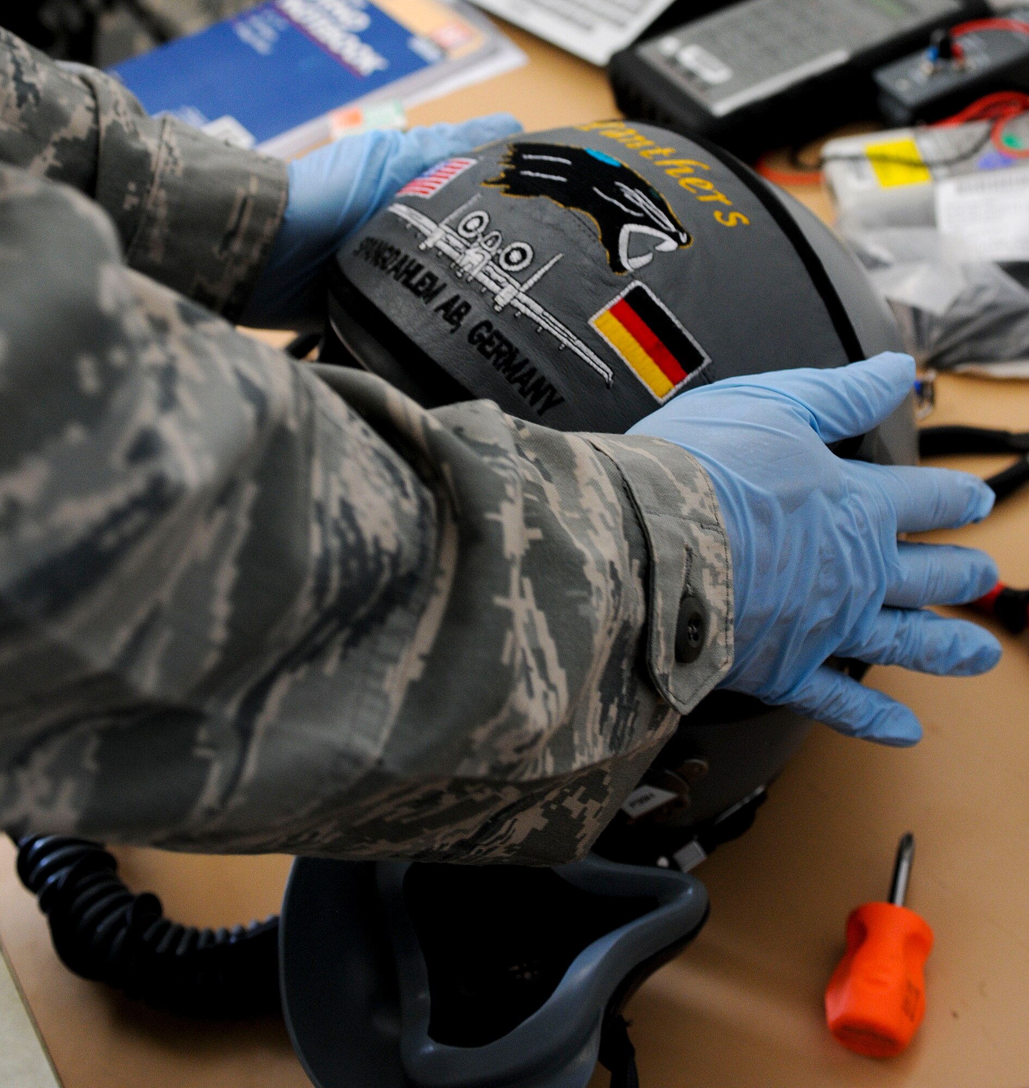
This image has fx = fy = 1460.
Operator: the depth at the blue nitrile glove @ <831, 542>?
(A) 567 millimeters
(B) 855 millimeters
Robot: A
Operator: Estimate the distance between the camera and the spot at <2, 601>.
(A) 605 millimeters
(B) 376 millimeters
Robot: B
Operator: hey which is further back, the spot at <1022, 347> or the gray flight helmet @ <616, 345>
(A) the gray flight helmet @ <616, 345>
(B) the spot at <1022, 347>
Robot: B
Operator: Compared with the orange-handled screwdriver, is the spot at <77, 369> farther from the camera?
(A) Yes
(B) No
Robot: B
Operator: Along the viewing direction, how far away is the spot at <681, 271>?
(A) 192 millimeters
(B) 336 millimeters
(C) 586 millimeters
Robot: C
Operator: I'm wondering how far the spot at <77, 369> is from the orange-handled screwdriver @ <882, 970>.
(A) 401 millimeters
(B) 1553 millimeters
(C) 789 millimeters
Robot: A
